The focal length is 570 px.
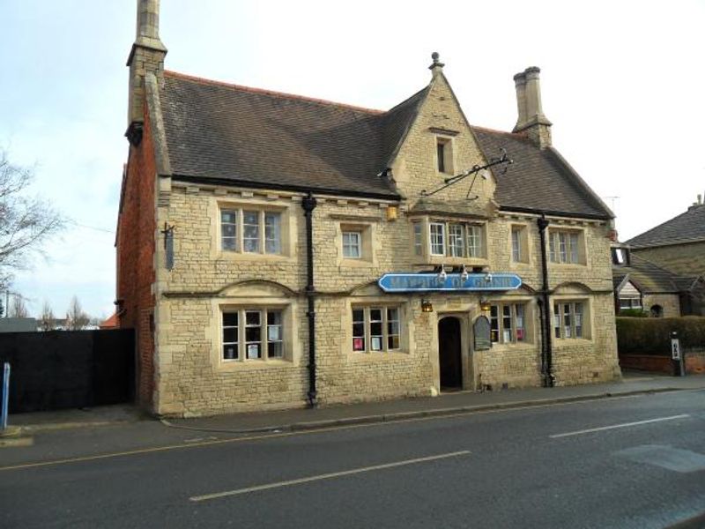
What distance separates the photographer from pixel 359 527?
5.77m

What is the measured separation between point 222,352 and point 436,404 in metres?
5.80

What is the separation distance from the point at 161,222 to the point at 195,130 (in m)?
3.33

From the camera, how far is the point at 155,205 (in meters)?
14.1

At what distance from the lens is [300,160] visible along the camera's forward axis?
16.6m

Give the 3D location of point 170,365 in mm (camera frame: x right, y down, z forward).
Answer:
(-4300, 2384, 13516)

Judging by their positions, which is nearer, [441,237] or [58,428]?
[58,428]

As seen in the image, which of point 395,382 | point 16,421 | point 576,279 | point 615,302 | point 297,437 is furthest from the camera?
point 615,302

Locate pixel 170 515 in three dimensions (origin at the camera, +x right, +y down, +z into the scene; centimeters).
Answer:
(-200, 275, 627)

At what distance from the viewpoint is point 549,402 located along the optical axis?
52.3 ft

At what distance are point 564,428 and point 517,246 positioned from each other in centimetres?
949

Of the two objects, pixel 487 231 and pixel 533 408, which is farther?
pixel 487 231

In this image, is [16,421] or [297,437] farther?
[16,421]

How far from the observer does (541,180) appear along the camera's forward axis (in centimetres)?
2202

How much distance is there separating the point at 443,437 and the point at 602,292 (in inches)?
527

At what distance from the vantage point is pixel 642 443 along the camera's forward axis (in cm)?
972

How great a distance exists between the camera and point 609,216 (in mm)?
21844

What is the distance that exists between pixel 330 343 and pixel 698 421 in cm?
874

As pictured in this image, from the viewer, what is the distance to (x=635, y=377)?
75.0ft

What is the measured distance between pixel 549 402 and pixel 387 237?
6.50 meters

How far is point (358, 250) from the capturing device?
658 inches

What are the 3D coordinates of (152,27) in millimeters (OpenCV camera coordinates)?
(-5807, -6884, 16641)

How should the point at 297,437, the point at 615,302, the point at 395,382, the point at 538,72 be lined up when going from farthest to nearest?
the point at 615,302, the point at 538,72, the point at 395,382, the point at 297,437
